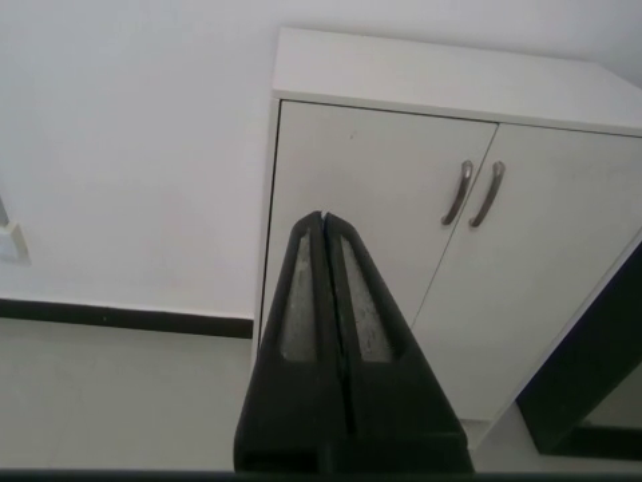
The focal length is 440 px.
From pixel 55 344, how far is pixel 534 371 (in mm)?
952

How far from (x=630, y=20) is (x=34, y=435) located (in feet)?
3.884

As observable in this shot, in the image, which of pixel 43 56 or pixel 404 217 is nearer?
pixel 404 217

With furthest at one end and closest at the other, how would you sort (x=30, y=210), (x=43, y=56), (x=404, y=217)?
(x=30, y=210) > (x=43, y=56) > (x=404, y=217)

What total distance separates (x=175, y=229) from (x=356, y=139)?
0.496 m

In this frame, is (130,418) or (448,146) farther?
(130,418)

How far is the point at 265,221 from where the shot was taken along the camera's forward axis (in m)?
0.494

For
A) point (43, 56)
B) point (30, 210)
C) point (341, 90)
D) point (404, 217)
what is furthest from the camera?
point (30, 210)

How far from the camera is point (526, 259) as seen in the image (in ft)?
1.868

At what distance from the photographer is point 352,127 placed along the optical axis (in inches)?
17.17

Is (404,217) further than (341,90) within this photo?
Yes

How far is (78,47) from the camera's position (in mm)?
609

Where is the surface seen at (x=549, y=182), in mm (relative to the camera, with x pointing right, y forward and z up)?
(247, 500, 63)

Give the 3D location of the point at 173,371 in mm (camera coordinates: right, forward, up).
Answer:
(-323, 925, -283)

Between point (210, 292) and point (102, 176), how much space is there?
32.9 cm

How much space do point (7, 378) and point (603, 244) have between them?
1.076m

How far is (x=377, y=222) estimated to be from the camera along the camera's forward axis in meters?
0.515

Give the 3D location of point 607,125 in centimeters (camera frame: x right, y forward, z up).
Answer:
(28.4, 46.0, 11.5)

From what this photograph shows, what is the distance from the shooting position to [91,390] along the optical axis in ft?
2.833

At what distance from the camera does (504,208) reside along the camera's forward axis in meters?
0.517

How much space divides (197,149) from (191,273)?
29.1 cm

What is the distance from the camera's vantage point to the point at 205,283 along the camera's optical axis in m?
0.915

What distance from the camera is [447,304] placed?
0.617 m
